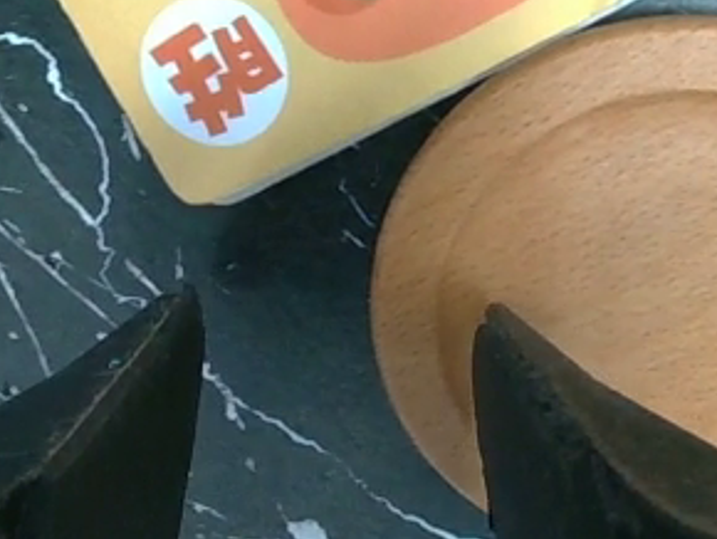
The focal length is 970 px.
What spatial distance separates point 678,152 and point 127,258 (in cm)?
8.8

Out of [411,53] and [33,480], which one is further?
[411,53]

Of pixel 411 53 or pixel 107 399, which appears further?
pixel 411 53

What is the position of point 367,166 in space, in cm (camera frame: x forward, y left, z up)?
(15.1, -0.1, 1.6)

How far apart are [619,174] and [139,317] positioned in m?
0.072

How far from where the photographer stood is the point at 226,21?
13.4cm

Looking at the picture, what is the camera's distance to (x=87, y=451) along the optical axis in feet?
0.291

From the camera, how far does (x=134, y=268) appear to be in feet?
0.525

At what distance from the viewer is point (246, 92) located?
5.43 inches

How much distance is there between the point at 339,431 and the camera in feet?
0.553

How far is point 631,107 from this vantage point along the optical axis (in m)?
0.139

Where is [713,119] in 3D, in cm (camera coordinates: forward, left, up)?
(13.8, -5.1, 2.2)

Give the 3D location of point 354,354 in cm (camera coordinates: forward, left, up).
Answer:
(16.3, 0.1, -1.4)

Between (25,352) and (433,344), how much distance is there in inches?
2.76

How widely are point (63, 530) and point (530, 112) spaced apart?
0.289ft

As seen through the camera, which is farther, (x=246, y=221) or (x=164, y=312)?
(x=246, y=221)

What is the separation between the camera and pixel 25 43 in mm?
148

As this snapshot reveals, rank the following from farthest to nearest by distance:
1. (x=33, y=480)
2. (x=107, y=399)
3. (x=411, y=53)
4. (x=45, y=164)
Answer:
(x=45, y=164)
(x=411, y=53)
(x=107, y=399)
(x=33, y=480)

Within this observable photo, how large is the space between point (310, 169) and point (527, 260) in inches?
1.44

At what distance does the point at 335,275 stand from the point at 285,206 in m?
0.014

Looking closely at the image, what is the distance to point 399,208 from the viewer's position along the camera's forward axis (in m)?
0.147

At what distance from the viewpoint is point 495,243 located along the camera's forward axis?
148 mm

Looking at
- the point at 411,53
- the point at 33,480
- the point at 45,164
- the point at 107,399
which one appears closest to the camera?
the point at 33,480
